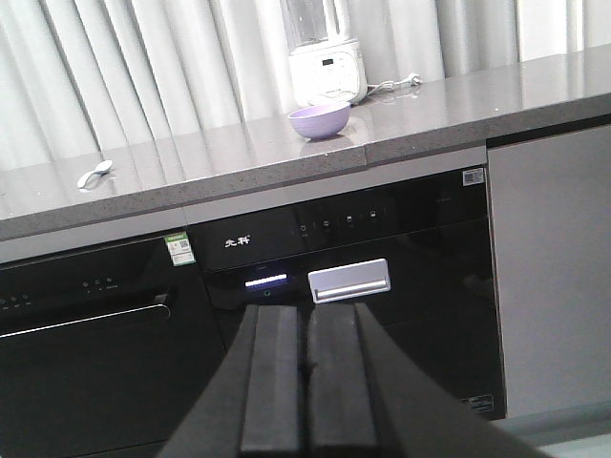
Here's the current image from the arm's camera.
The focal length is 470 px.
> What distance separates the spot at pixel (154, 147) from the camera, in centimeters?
138
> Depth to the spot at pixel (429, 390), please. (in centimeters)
8
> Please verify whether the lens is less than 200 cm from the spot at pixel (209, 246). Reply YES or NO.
YES
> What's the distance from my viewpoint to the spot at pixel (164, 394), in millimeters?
1057
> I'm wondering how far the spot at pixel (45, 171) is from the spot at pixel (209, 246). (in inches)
29
